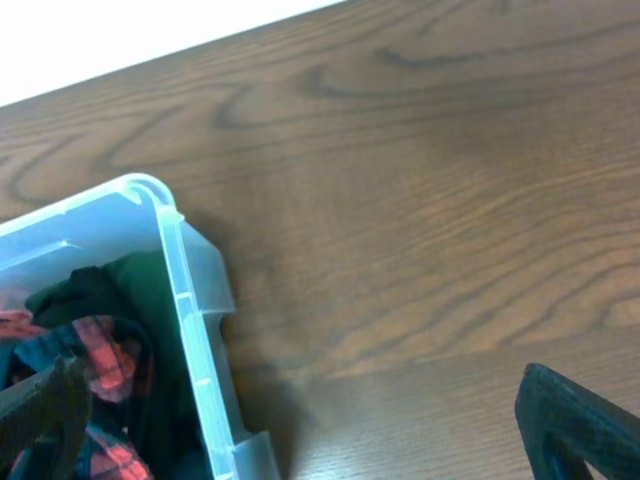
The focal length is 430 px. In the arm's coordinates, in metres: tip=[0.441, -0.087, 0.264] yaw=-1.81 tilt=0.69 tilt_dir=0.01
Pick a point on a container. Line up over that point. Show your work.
Container: pixel (115, 220)
Spot straight below the gripper: (369, 359)
Offset right in the image ~ -0.178 m
Offset up in the image ~ 0.099 m
Image right, in the arm's axes = (cos(yaw), sin(yaw)) = (cos(-1.81), sin(-1.81)) = (-0.237, -0.972)
Image up, in the arm's axes = (-sin(yaw), cos(yaw)) = (0.972, -0.237)
Move = offset right * image right + offset up * image up = -0.178 * (-0.237, -0.972) + 0.099 * (0.972, -0.237) = (0.138, 0.150) m
Goal = tip + move = (0.441, -0.087) + (0.138, 0.150) = (0.579, 0.063) m
Distance to move = sqrt(0.138**2 + 0.150**2) = 0.204 m
Lined up to begin with (within 0.02 m)? 0.204 >= 0.02, so no
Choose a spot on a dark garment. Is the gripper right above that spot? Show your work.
Dark garment: pixel (122, 288)
Spot straight below the gripper: (369, 359)
Offset right in the image ~ -0.206 m
Offset up in the image ~ 0.056 m
Image right, in the arm's axes = (cos(yaw), sin(yaw)) = (cos(-1.81), sin(-1.81)) = (-0.237, -0.972)
Image up, in the arm's axes = (-sin(yaw), cos(yaw)) = (0.972, -0.237)
Move = offset right * image right + offset up * image up = -0.206 * (-0.237, -0.972) + 0.056 * (0.972, -0.237) = (0.103, 0.187) m
Goal = tip + move = (0.441, -0.087) + (0.103, 0.187) = (0.544, 0.100) m
Distance to move = sqrt(0.103**2 + 0.187**2) = 0.213 m
Lined up (within 0.02 m)? 0.213 >= 0.02, so no
